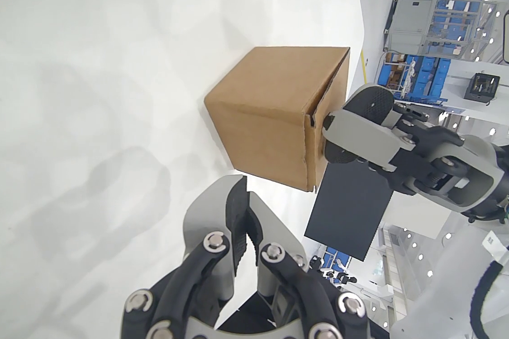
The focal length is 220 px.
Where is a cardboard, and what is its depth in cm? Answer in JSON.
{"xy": [268, 109], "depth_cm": 13.6}
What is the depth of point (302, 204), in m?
0.52
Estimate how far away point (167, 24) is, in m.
0.12
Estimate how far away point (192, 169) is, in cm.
17.9
